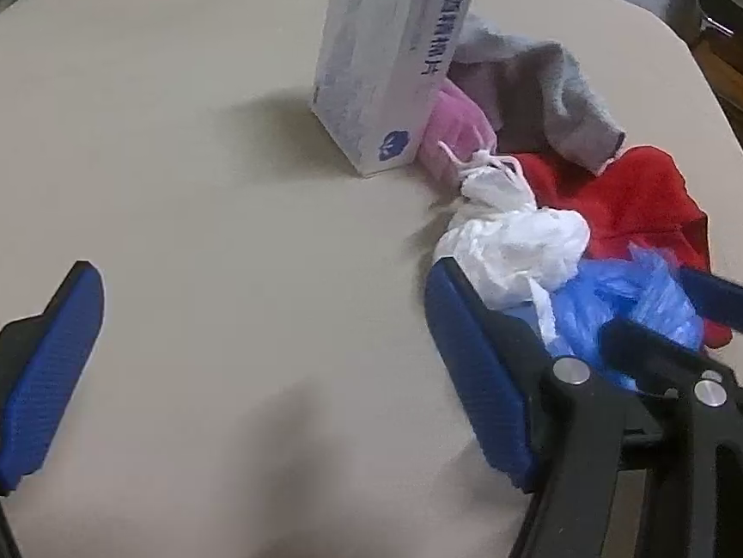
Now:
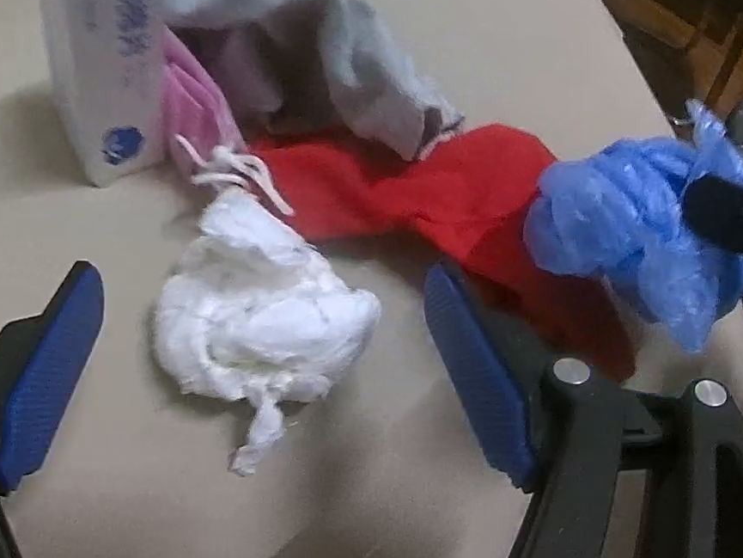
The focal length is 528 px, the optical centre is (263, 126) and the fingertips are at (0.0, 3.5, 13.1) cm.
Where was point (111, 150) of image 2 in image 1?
[385, 148]
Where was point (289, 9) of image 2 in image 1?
[526, 54]
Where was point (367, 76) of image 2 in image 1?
[574, 109]
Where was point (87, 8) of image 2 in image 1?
[414, 36]
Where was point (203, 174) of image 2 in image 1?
[471, 171]
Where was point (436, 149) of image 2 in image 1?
[607, 168]
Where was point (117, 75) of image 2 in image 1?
[412, 89]
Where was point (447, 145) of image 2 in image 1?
[613, 166]
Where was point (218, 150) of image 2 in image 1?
[481, 153]
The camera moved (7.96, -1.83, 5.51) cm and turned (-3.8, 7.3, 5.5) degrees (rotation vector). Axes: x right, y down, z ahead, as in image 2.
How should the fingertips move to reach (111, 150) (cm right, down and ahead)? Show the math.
In image 1: (385, 148)
Lens distortion: small
With the camera's turn undone = (385, 148) rotated by (3.8, -7.3, -5.5) degrees = (316, 105)
Parallax in x = 316 − 111 = 205 px
Pixels from centre = 316 − 263 = 53 px
Depth = (focal length × move right − pixels from centre × move ahead) ÷ parallax = (528 × 7.96 − 53 × 5.51) ÷ 205 = (4202.88 − 292.03) ÷ 205 = 3910.85 ÷ 205 = 19.1 cm
Right of the camera ≈ -5.7 cm
Down from the camera ≈ 0.9 cm
Offset = (right, down, depth) − fingertips = (-5.7, 0.9, 19.1) − (0.0, 3.5, 13.1) = (-5.7, -2.6, 6.0) cm
Between the fingers? no
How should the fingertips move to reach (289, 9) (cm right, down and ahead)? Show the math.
In image 1: (526, 54)
Lens distortion: too large to triangulate
Depth ≈ 17.4 cm
Right of the camera = (x − centre x) × depth ÷ focal length = (289 − 263) × 17.4 ÷ 528 = 0.9 cm
Down from the camera = (y − centre y) × depth ÷ focal length = (9 − 126) × 17.4 ÷ 528 = -3.9 cm
Offset = (right, down, depth) − fingertips = (0.9, -3.9, 17.4) − (0.0, 3.5, 13.1) = (0.9, -7.4, 4.3) cm
Between the fingers? no
